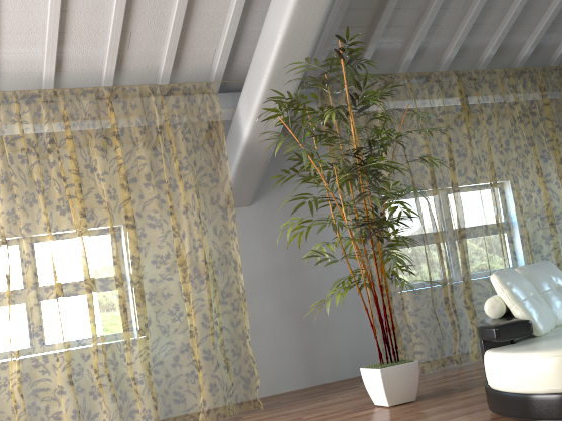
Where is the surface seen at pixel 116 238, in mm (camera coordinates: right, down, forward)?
(-2283, 379, 12824)

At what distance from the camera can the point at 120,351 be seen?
506 inches

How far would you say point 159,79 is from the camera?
6985 millimetres

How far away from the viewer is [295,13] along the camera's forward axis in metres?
5.99

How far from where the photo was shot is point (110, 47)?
6.52m

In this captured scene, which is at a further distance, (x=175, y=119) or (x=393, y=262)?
(x=175, y=119)

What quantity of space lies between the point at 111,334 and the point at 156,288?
86 centimetres

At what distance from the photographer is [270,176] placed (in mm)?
8049

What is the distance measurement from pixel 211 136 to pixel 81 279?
9.06 ft

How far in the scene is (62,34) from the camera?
6377mm

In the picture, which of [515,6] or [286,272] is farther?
[286,272]

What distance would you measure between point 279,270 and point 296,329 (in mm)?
542

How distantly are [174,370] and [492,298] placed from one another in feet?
27.0

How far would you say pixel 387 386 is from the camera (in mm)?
5858

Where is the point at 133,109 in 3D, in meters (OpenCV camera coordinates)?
(-2.11, -1.46, 13.07)

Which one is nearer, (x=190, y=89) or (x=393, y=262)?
(x=393, y=262)

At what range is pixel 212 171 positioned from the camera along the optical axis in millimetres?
13006

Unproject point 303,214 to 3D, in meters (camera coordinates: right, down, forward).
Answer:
(0.21, 0.03, 8.11)

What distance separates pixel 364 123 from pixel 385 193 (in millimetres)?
7013

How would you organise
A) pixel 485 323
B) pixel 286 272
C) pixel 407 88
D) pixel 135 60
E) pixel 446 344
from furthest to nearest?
1. pixel 407 88
2. pixel 446 344
3. pixel 286 272
4. pixel 135 60
5. pixel 485 323

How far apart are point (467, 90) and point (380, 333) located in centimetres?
373

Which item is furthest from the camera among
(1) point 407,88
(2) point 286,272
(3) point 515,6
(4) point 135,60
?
(1) point 407,88

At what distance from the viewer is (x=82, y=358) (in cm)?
1298
